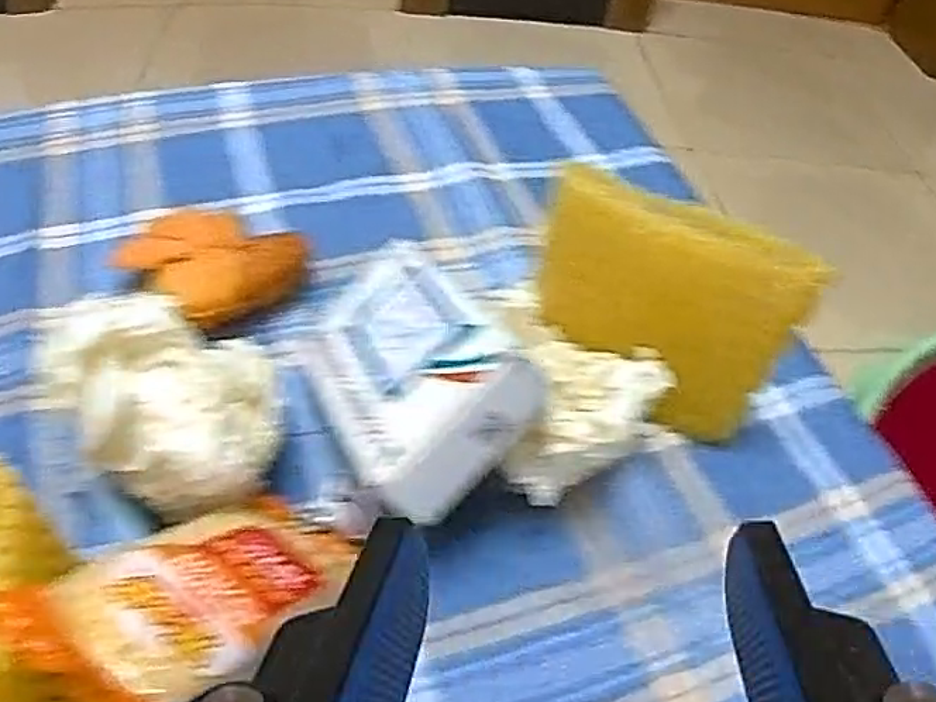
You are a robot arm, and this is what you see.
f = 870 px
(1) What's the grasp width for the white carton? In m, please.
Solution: 0.051 m.
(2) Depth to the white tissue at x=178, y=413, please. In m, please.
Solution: 0.193 m.
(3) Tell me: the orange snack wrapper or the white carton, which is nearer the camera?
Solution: The orange snack wrapper.
